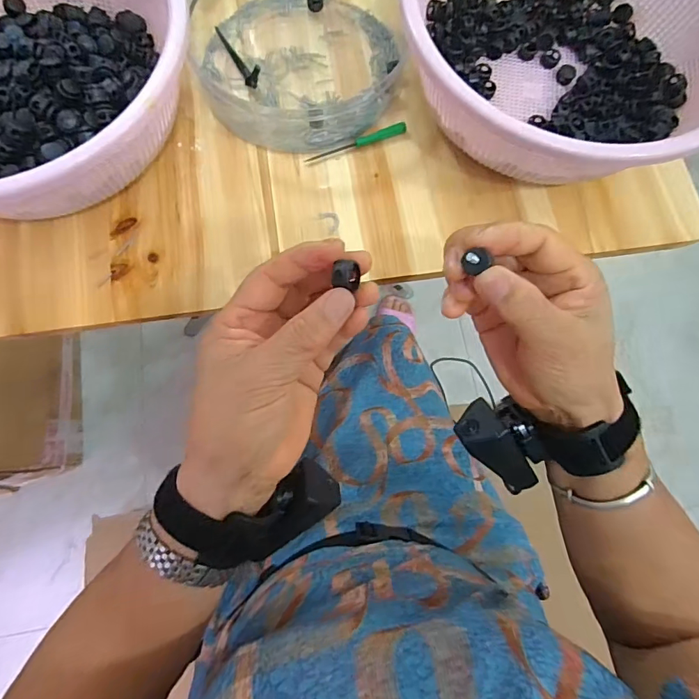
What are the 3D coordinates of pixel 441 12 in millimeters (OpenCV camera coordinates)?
(85, -312, 395)

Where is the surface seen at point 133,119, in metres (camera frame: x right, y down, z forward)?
(-0.148, -0.158, 0.295)

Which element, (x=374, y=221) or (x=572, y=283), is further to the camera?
(x=374, y=221)

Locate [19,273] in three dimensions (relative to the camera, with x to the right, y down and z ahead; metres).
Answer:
(-0.277, -0.065, 0.373)

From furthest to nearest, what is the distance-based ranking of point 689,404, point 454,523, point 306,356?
point 689,404 > point 454,523 > point 306,356

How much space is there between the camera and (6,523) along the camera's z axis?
3.404 feet

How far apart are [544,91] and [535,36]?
5.6 centimetres

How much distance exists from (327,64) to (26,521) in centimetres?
116.6

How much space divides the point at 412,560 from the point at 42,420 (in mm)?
796

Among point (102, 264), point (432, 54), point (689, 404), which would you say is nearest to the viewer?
point (432, 54)

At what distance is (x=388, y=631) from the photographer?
0.881 ft

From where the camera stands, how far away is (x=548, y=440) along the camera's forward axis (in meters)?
0.293

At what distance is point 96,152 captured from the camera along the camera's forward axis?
29.0 cm

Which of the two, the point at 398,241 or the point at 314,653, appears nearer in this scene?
the point at 314,653

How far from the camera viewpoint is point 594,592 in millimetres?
348

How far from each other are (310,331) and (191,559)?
13.6 cm

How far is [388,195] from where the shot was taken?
40.0 cm

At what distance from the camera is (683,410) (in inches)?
47.11

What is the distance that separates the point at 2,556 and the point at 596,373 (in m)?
1.273

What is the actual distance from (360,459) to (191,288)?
28.4 centimetres

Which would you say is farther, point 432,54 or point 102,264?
point 102,264

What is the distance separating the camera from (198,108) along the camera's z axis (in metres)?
0.407

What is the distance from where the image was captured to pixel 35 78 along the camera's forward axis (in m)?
0.331
